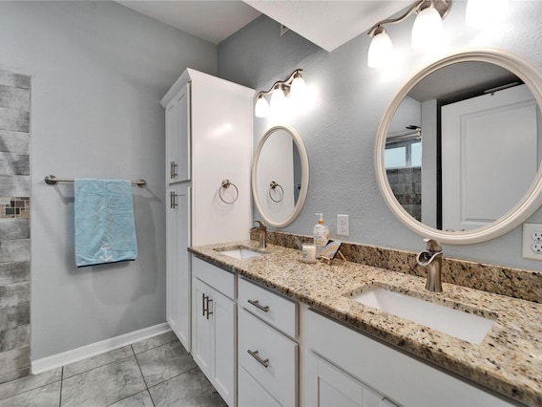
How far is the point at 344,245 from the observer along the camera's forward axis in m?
1.45

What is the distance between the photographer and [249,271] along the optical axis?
1209 mm

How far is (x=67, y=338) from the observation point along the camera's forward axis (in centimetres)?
193

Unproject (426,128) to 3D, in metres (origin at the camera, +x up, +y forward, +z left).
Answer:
(0.34, 1.17, -0.70)

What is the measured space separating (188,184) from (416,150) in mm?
1445

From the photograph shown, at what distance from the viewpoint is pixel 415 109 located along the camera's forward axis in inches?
47.2

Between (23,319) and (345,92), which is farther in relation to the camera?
(23,319)

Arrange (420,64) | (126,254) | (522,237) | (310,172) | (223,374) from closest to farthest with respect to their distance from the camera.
(522,237), (420,64), (223,374), (310,172), (126,254)

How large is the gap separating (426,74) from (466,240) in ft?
2.41

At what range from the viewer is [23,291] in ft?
5.80

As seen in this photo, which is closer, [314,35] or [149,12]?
[314,35]

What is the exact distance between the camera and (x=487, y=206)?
3.29 ft

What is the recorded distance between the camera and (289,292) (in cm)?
98

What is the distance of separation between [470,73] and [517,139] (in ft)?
1.07

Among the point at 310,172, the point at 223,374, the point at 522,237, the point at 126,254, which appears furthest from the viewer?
the point at 126,254

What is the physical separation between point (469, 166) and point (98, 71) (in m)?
2.56

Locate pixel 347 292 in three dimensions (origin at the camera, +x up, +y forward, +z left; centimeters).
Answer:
(-33, 96, -29)

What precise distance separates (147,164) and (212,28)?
1.39 metres

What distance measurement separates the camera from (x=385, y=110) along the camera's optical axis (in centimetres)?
129

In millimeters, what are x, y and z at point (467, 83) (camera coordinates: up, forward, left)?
(488, 1055, -799)

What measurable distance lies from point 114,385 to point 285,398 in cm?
136

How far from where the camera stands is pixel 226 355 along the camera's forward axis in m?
1.40

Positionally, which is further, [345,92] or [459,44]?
[345,92]
